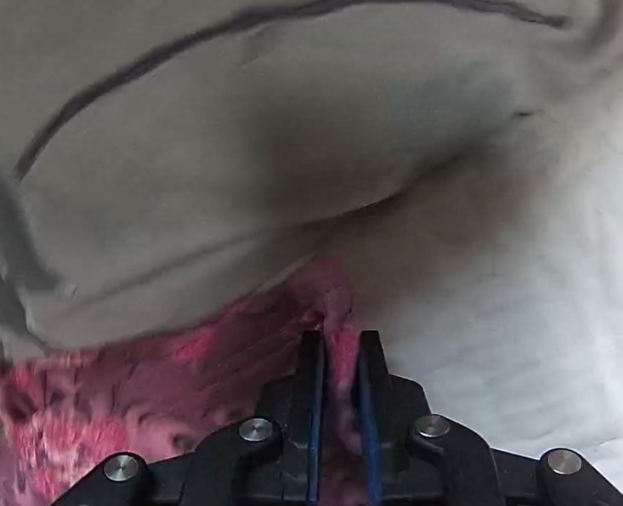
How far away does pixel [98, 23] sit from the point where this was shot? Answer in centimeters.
It's about 9.7 cm away.
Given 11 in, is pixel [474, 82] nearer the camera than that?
Yes.
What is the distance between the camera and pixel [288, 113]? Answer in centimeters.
Looks like 12.2 cm.
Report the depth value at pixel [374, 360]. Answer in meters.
I'd estimate 0.108 m.
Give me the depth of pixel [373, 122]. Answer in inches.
Estimated at 5.1 in.
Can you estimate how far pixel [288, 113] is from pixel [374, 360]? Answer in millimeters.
73 mm
